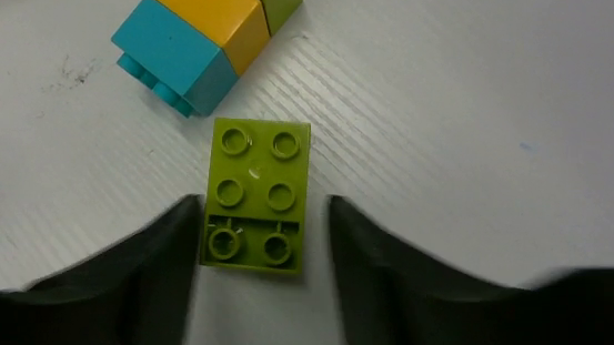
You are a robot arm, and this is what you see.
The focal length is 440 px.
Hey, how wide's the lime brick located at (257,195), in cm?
Around 3.1 centimetres
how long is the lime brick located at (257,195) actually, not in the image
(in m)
Around 0.046 metres
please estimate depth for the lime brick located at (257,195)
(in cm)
Around 13.5 centimetres
